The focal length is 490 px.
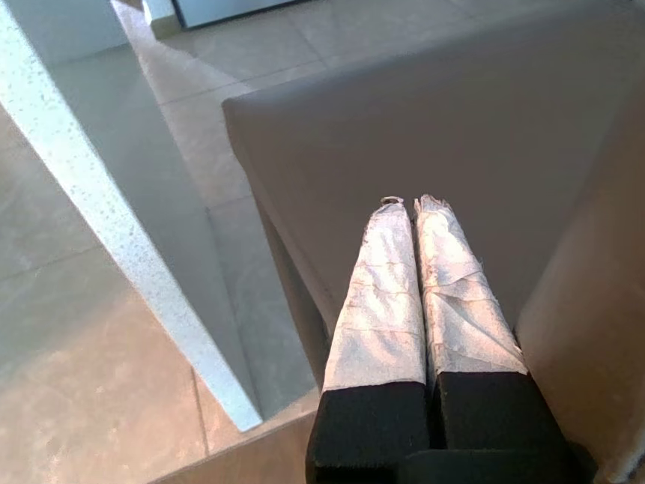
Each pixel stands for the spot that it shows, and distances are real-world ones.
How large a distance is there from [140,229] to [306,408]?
50.2 cm

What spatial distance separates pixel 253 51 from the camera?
1.919 metres

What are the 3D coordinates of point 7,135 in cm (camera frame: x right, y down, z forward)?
(-105.7, -35.9, 173.8)

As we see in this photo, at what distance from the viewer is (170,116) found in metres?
1.661

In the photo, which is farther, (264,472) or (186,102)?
(186,102)

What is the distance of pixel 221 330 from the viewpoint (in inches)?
31.07

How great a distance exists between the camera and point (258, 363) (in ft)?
3.154

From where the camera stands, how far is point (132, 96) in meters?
0.770

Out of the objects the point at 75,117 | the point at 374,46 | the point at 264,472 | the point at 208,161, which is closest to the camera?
the point at 75,117

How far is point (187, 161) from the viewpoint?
4.815 feet

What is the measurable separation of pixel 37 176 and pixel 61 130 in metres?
1.272

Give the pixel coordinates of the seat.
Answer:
(412, 117)

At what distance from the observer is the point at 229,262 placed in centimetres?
115.8

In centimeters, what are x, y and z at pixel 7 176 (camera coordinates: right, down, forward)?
(-94.9, -19.9, 156.0)

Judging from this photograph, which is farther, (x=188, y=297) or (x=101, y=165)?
(x=188, y=297)

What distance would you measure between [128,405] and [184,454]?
0.162m

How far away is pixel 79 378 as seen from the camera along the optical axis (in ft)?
3.276

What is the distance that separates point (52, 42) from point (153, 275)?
0.813ft
